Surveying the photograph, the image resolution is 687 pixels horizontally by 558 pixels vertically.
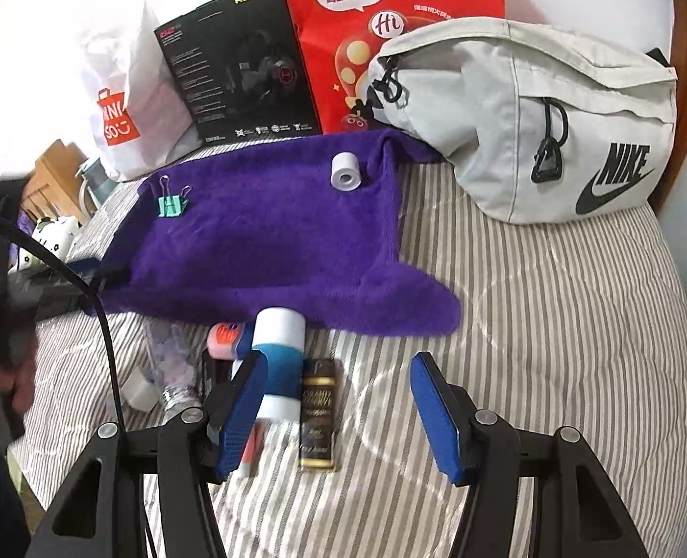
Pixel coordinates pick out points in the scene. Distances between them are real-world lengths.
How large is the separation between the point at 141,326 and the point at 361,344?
224mm

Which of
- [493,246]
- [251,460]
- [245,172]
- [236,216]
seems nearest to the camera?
[251,460]

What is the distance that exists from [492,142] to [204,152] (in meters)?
0.432

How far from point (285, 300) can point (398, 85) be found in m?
0.194

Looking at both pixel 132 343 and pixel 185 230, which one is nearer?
pixel 132 343

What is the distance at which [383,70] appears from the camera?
225 millimetres

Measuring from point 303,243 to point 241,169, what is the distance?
156mm

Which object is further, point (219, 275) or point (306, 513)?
point (219, 275)

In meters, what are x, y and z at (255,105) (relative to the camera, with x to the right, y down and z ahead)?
(-0.122, -0.242, 0.357)

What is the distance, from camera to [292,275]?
25.1cm

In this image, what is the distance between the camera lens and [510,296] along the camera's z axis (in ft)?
0.691

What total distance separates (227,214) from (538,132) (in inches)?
12.27

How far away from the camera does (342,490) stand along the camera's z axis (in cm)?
15.6

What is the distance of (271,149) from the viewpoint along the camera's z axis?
0.327 meters

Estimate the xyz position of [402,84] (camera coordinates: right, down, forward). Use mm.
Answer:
(51, -166, 216)

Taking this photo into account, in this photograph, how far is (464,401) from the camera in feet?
0.268

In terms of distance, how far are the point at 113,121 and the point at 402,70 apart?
0.421m

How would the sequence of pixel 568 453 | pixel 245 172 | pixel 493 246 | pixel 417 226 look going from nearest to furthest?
pixel 568 453 → pixel 493 246 → pixel 417 226 → pixel 245 172

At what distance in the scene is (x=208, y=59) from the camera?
0.297 m

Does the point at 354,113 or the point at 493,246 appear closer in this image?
the point at 493,246

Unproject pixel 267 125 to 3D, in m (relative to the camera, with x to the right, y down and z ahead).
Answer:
(-0.108, -0.221, 0.384)

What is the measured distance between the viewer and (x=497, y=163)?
0.657 feet

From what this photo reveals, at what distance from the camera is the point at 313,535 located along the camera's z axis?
0.139m
